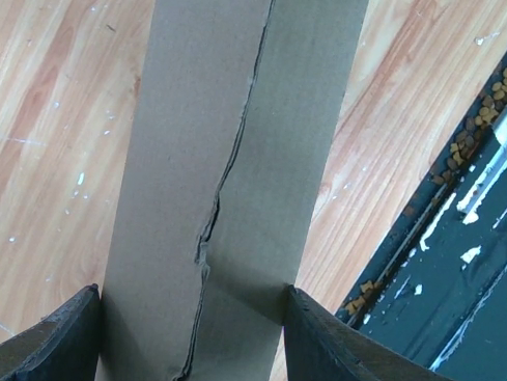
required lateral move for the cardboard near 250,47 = Right
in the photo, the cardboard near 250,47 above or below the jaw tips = Above
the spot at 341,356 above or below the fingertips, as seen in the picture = Below
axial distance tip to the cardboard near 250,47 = 2.2 centimeters
